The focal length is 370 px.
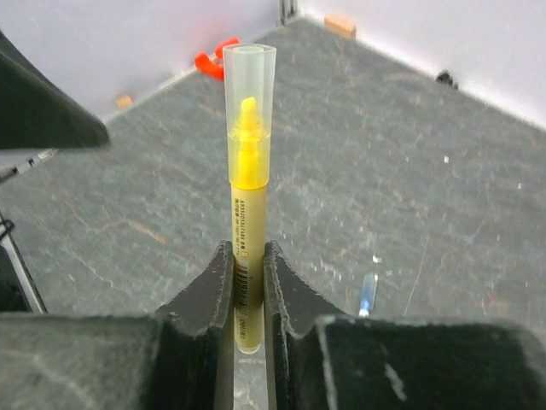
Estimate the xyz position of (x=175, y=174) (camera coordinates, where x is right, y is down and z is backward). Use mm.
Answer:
(-152, -47, -564)

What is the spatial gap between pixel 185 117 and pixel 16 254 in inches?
13.24

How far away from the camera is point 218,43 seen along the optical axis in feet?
2.654

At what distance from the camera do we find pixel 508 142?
55.9 centimetres

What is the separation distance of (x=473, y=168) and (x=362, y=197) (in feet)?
0.544

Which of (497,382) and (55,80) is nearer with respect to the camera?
(497,382)

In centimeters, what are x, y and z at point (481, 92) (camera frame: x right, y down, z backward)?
(34.9, -18.9, -63.3)

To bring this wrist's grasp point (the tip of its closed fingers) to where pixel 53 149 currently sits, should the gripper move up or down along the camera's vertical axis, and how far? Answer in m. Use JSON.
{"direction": "up", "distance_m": 0.048}

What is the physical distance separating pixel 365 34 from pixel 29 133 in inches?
27.92

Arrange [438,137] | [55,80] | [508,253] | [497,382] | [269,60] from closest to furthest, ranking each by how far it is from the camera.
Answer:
[497,382]
[269,60]
[508,253]
[438,137]
[55,80]

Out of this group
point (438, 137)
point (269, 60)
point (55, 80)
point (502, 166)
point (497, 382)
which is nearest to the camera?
point (497, 382)

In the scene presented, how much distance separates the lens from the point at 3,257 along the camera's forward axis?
489 mm

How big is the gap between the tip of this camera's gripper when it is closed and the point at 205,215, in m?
0.375

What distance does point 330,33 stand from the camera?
2.519 ft

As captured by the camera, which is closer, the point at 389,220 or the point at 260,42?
the point at 389,220

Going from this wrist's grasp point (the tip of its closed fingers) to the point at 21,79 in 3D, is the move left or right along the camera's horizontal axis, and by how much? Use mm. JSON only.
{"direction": "left", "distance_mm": 119}

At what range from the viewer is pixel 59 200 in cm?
54.9

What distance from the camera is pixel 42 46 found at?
1.900 feet

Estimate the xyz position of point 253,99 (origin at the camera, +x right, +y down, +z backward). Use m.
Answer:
(-0.005, -0.029, -0.103)

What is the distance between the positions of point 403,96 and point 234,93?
0.597 metres

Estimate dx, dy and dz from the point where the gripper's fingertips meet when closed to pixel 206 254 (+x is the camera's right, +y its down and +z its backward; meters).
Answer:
(-0.079, 0.048, -0.328)

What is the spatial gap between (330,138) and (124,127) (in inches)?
14.06

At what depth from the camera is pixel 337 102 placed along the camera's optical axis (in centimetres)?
63.8

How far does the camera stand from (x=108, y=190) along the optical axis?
553 mm

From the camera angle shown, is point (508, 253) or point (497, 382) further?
point (508, 253)

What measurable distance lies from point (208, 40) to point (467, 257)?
2.132ft

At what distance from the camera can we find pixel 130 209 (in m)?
0.529
